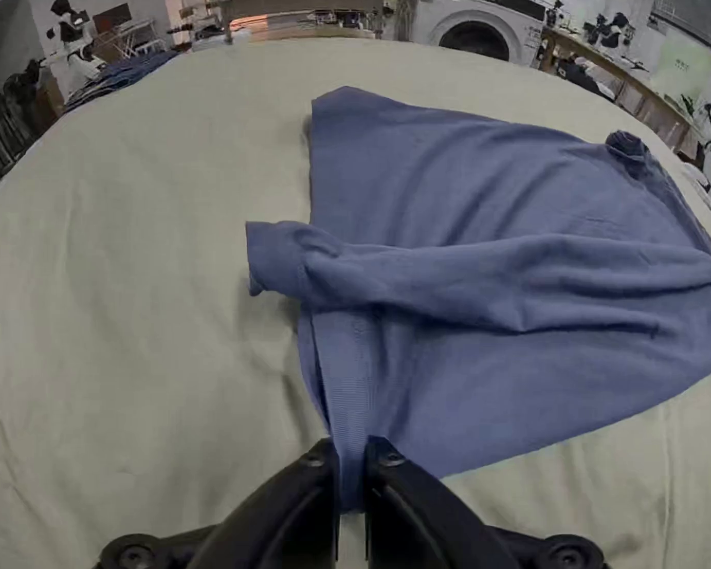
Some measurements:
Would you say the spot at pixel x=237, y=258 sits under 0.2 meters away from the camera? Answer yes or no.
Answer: Yes
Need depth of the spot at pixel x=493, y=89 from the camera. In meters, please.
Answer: Estimated at 0.399 meters.
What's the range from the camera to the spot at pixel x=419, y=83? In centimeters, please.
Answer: About 36.2 centimeters from the camera.
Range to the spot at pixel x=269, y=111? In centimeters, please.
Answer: Its depth is about 28.1 centimeters.
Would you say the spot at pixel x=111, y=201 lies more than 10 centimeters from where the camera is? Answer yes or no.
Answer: Yes
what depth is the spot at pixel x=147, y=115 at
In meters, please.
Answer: The spot at pixel x=147, y=115 sits about 0.304 meters away.
